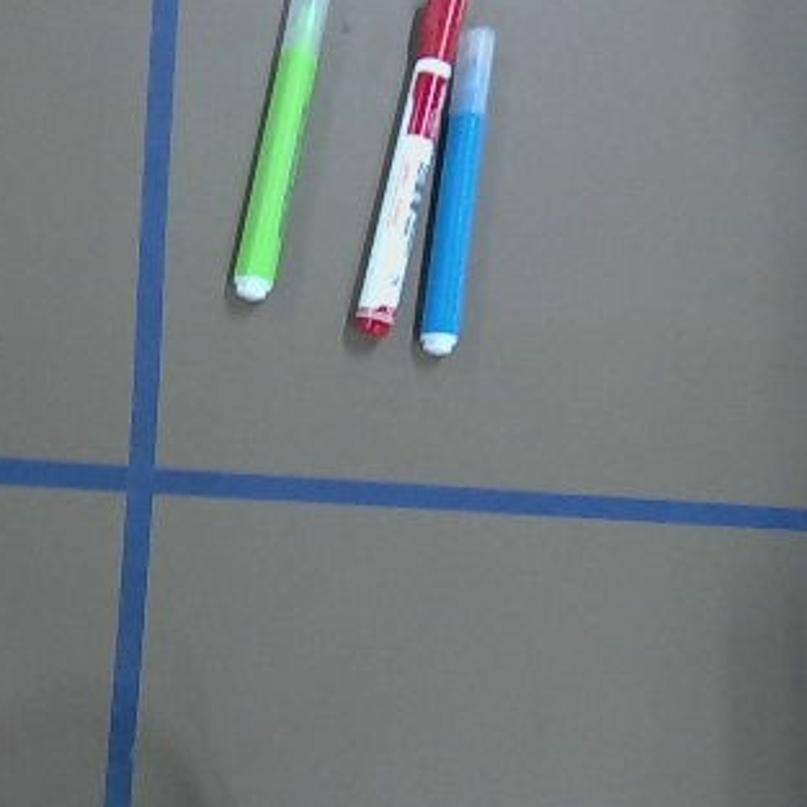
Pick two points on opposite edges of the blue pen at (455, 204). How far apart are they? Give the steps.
Actual size ≈ 13.8 cm
Opposite edges: (437, 357), (477, 29)
Apparent size = √((477 − 437)² + (357 − 29)²) = 330 px
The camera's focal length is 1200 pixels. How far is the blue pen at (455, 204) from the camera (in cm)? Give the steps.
Depth = focal length × actual size / apparent size = 1200 × 13.8 / 330 = 50.2 cm
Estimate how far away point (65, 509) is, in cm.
45.2
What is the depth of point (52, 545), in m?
0.450
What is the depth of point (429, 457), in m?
0.494
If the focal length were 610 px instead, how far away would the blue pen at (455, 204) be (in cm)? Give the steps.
Depth = focal length × actual size / apparent size = 610 × 13.8 / 330 = 25.5 cm
